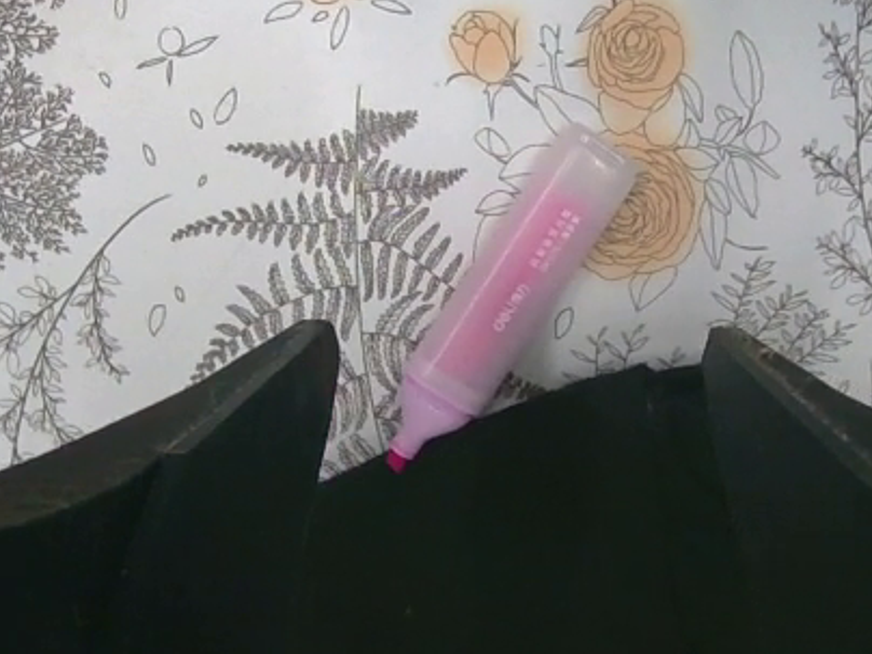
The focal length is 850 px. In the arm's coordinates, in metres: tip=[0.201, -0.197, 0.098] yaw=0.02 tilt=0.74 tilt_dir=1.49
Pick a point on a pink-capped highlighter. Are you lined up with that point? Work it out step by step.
Pink-capped highlighter: at (540, 242)
Going straight down, the gripper lands at: (498, 273)
Gap right in the image ≈ 0.010 m
Gap up in the image ≈ 0.008 m
Image right, in the arm's axes = (cos(yaw), sin(yaw)) = (cos(0.02), sin(0.02)) = (1.000, 0.020)
Image up, in the arm's axes = (-sin(yaw), cos(yaw)) = (-0.020, 1.000)
Move = gap right × image right + gap up × image up = 0.010 × (1.000, 0.020) + 0.008 × (-0.020, 1.000) = (0.010, 0.008) m
Target = tip + move = (0.201, -0.197) + (0.010, 0.008) = (0.211, -0.189) m
Length of the move = √(0.010² + 0.008²) = 0.013 m
Lined up (within 0.02 m)? 0.013 < 0.02, so yes
